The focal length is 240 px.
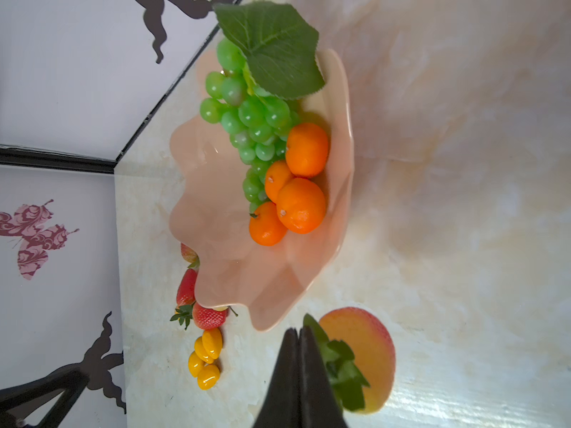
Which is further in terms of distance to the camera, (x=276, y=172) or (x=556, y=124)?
(x=276, y=172)

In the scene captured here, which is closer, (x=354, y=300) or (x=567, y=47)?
(x=567, y=47)

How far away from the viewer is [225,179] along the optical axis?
31.5cm

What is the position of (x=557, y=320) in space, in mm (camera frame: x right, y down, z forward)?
(151, 55, 125)

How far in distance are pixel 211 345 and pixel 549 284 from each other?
0.348m

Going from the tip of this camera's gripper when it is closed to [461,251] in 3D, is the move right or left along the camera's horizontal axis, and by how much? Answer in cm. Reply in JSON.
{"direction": "right", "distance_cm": 11.2}

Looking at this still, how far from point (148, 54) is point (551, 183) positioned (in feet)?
1.830

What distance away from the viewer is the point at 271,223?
0.237 metres

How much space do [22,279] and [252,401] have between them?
0.656 metres

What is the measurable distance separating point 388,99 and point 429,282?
136 millimetres

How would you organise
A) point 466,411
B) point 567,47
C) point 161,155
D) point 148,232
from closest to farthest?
point 567,47 < point 466,411 < point 161,155 < point 148,232

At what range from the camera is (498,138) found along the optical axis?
0.462 feet

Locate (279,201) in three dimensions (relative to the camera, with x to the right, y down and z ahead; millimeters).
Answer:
(-4, -11, 206)

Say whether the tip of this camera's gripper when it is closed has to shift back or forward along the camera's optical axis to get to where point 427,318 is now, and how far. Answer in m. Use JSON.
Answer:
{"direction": "forward", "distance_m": 0.073}

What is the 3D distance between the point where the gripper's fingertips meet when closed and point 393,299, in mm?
120

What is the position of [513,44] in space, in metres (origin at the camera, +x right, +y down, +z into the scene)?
(0.140, -0.097, 0.135)

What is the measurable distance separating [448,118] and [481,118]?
0.019 m

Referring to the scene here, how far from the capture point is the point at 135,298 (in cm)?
60.7

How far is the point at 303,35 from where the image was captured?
0.513 ft

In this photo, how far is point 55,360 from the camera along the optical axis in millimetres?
623

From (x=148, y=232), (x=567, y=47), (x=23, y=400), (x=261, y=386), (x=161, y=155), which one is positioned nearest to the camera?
(x=567, y=47)

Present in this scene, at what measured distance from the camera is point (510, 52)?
0.446 ft

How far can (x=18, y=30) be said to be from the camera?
1.248 feet

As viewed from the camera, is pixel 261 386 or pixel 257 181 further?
pixel 261 386

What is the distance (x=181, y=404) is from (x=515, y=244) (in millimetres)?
518

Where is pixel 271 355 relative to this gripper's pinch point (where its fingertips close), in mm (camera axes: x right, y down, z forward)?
(-22, 103, 185)

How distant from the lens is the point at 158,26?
39.0 centimetres
